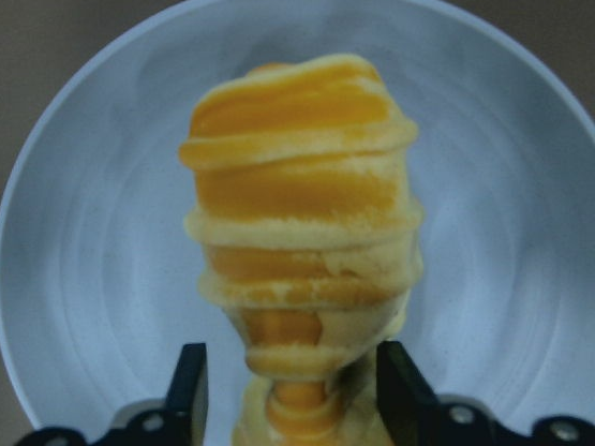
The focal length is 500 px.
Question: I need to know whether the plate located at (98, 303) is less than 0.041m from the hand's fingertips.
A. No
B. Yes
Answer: A.

